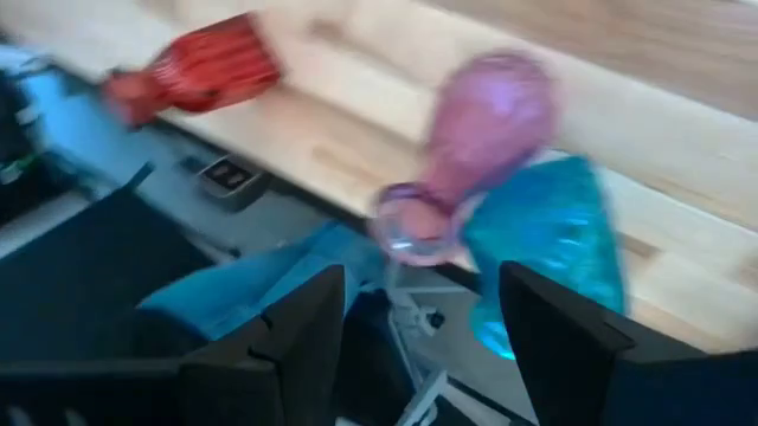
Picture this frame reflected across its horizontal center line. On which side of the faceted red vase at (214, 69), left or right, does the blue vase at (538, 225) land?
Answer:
right
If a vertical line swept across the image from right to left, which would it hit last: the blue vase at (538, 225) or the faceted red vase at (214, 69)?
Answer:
the faceted red vase
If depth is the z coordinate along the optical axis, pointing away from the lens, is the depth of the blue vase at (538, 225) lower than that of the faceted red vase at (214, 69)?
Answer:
yes
